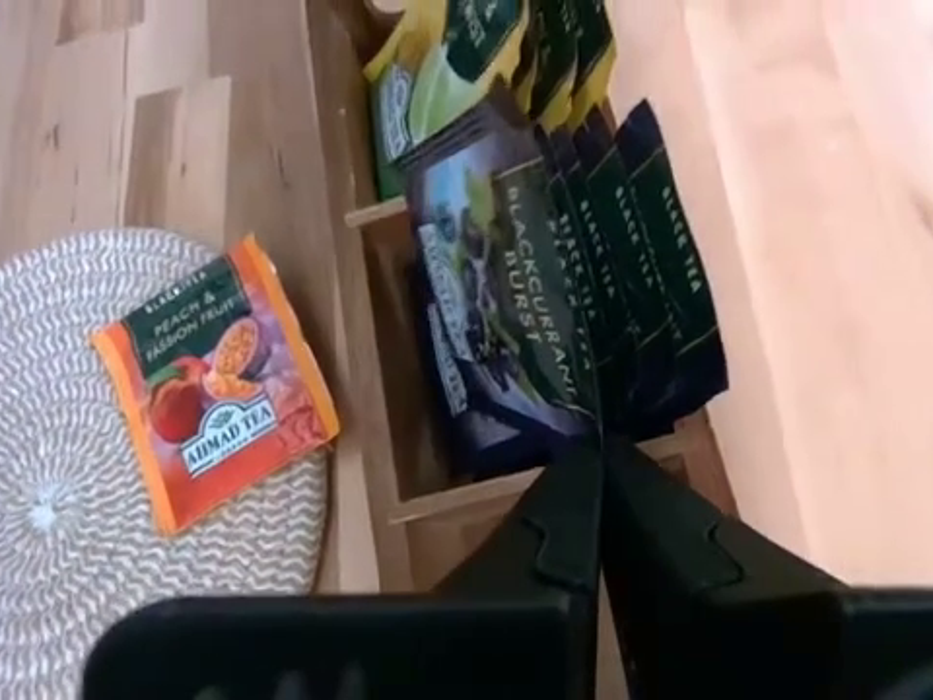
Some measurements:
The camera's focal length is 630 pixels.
need width of the orange peach sachet located at (x=226, y=399)
[1] 102 millimetres
[2] 159 millimetres
[3] 66 millimetres
Answer: 3
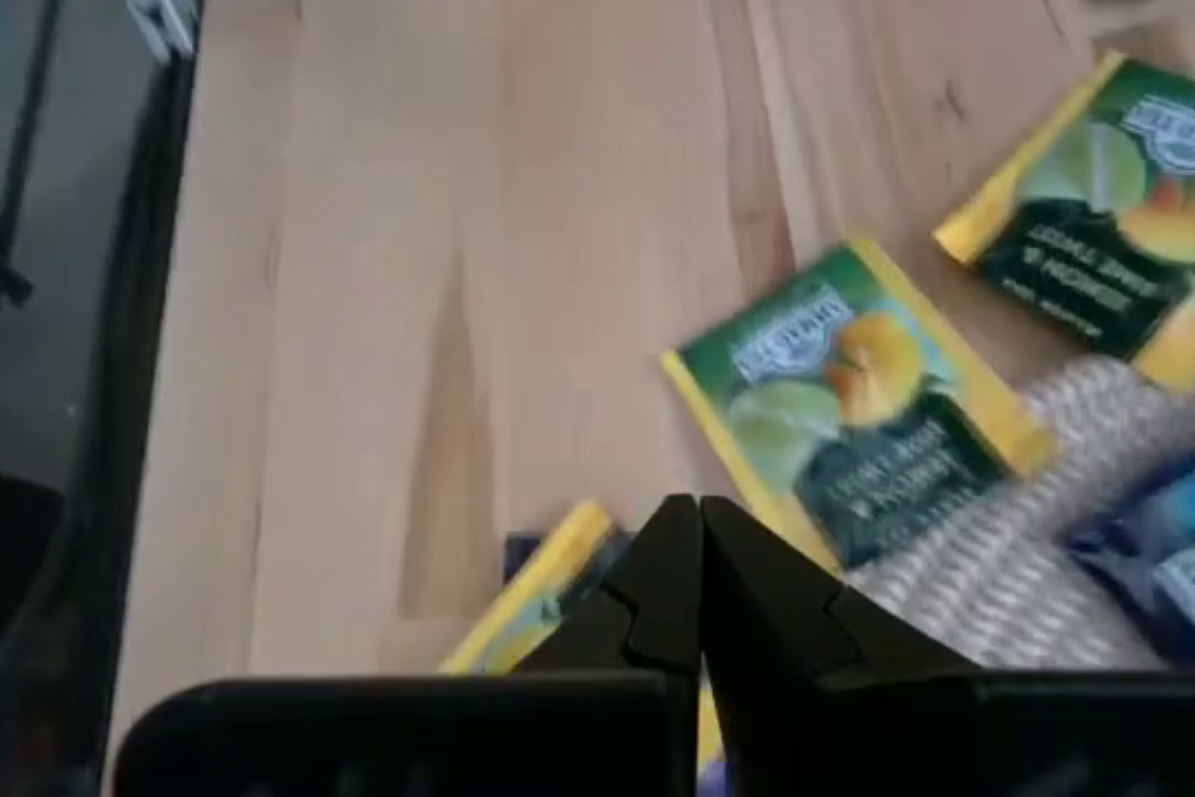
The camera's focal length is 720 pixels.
need width of the lemon-lime sachet located at (x=859, y=417)
[1] 93 millimetres
[2] 65 millimetres
Answer: 2
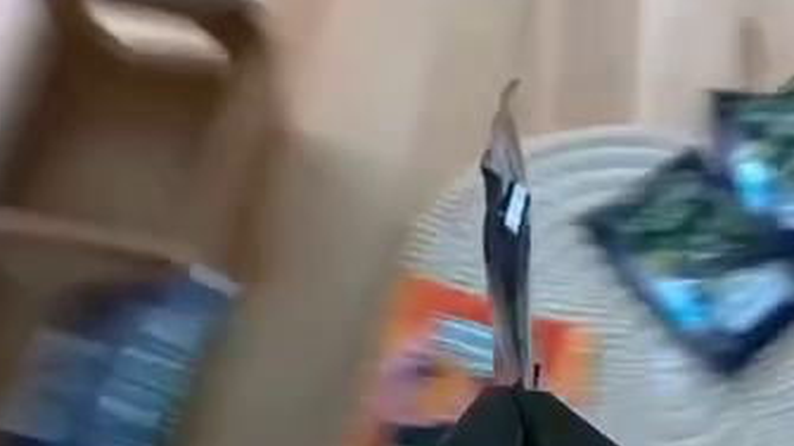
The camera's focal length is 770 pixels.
need width of the dark tea sachet located at (x=688, y=245)
[1] 301 millimetres
[2] 609 millimetres
[3] 74 millimetres
[4] 149 millimetres
Answer: 3
